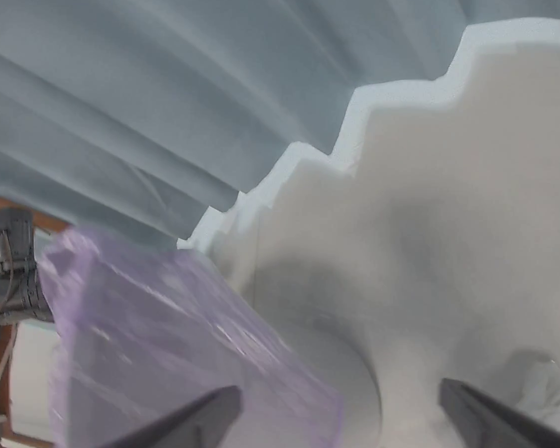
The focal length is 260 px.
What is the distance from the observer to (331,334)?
0.28 metres

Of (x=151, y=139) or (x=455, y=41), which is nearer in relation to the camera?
(x=455, y=41)

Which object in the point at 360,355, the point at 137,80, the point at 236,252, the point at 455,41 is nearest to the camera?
the point at 360,355

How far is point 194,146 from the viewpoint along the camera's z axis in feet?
1.44

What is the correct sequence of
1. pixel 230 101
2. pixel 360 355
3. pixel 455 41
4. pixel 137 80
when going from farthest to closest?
pixel 230 101 > pixel 137 80 > pixel 455 41 > pixel 360 355

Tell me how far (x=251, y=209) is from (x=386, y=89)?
0.34m

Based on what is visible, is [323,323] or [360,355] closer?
[360,355]

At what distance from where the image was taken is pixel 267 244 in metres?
0.46

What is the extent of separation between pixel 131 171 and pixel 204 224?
0.715ft

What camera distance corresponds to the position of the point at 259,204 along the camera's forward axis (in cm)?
54.0

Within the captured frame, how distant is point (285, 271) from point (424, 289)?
0.22 m

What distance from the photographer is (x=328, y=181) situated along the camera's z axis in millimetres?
399

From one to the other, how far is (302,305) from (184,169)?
31.9cm

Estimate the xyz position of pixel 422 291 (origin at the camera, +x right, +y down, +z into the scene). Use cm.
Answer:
(13.5, 6.3, 21.4)

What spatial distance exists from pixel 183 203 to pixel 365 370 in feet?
1.80

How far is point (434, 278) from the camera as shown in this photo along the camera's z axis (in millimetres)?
211

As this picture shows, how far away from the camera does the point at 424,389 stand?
172mm

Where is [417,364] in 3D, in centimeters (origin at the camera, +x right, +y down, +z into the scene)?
(12.0, 12.6, 18.7)

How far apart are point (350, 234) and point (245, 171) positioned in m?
0.25

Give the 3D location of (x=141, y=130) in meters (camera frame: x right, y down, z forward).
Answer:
(-0.228, -0.153, 0.405)

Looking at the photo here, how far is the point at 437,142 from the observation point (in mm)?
272

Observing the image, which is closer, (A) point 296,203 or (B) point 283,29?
(B) point 283,29

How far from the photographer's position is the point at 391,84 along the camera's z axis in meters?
0.36
